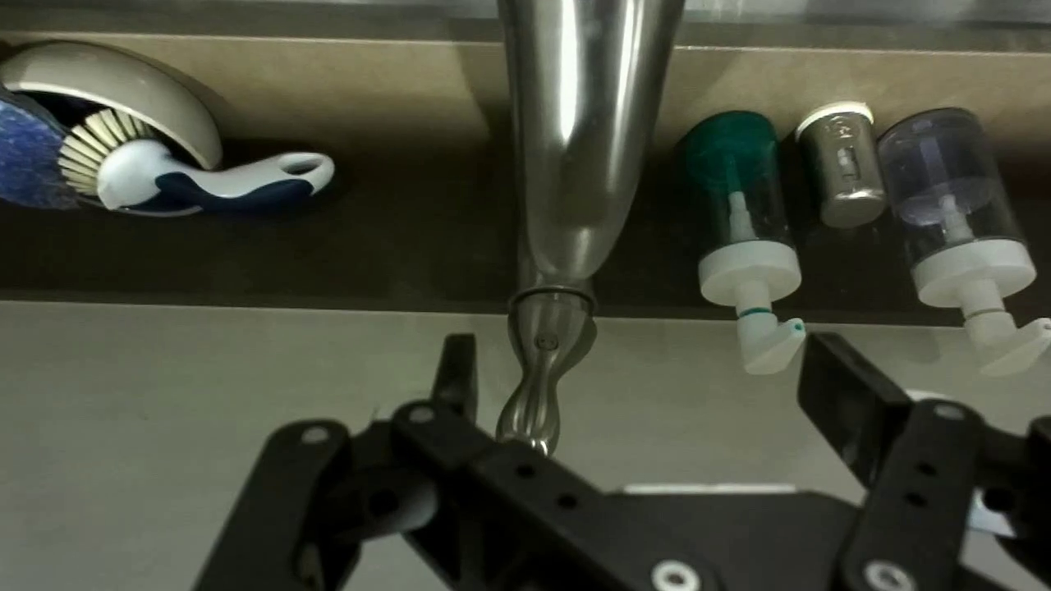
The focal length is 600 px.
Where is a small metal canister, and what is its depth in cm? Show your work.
Position in the image: (842, 163)
Endpoints: (828, 105), (863, 224)
Apparent size = √((863 - 828)² + (224 - 105)²) = 124 px
Real size ≈ 7.9 cm
Depth = focal length × real size / apparent size = 600 × 7.9 / 124 = 38.2 cm
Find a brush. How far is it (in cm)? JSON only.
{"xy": [213, 180], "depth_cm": 39.0}
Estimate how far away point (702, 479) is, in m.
0.425
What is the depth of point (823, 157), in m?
0.377
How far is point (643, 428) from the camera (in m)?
0.432
